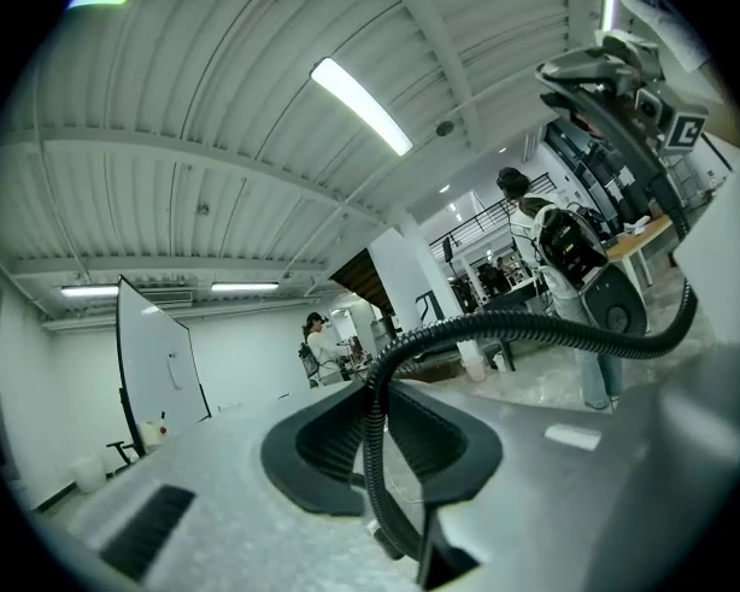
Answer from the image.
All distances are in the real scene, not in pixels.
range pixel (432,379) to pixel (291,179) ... 10.5 ft
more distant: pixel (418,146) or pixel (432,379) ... Pixel (432,379)
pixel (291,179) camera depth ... 5.3 ft
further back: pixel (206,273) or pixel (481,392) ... Pixel (206,273)
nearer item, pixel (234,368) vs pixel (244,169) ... Pixel (244,169)
